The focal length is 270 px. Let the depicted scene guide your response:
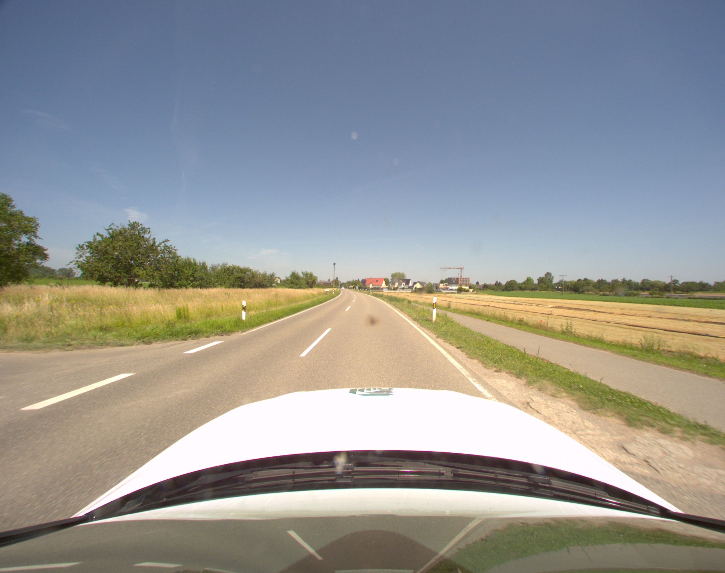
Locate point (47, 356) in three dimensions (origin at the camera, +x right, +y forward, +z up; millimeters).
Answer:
(-7675, 6497, -1697)

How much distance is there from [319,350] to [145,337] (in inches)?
238

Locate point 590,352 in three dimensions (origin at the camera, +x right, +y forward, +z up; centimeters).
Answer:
(599, 730, -179)

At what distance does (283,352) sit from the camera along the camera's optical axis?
6565 mm

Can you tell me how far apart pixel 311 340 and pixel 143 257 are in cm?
3178

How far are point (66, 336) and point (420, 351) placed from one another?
10.1 metres

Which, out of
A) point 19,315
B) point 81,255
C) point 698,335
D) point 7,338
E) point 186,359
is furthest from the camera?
point 81,255

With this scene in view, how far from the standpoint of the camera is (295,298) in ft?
106

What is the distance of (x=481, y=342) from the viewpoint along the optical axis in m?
7.28

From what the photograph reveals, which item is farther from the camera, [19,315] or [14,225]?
[14,225]

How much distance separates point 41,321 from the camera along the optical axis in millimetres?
8476

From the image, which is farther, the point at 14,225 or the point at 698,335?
the point at 14,225

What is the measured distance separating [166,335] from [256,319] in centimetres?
441

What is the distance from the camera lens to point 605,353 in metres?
7.21

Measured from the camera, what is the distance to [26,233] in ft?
62.4

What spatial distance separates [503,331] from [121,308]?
15.3 meters

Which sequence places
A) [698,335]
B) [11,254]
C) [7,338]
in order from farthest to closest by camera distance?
[11,254] > [698,335] > [7,338]

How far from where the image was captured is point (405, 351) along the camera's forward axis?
6.44 metres

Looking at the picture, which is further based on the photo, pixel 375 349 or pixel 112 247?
pixel 112 247

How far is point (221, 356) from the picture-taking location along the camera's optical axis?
635cm

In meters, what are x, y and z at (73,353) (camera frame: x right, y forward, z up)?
(-7.40, 6.83, -1.71)

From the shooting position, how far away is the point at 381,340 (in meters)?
7.85

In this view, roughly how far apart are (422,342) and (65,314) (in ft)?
36.8
